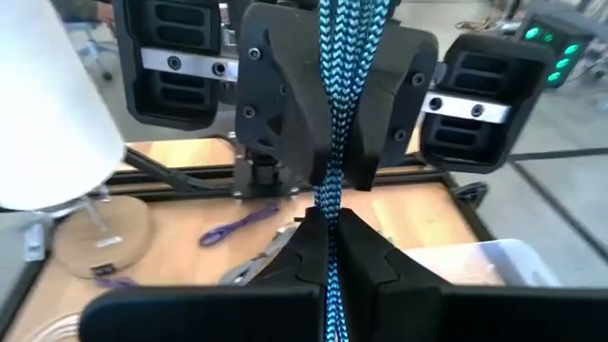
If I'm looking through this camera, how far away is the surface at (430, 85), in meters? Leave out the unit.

0.150

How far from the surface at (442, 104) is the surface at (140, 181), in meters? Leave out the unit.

0.605

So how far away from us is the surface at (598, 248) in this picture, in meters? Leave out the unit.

1.512

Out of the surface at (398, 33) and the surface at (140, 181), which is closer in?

surface at (398, 33)

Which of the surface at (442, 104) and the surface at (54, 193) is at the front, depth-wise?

surface at (442, 104)

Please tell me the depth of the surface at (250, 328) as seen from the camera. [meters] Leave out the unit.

0.034

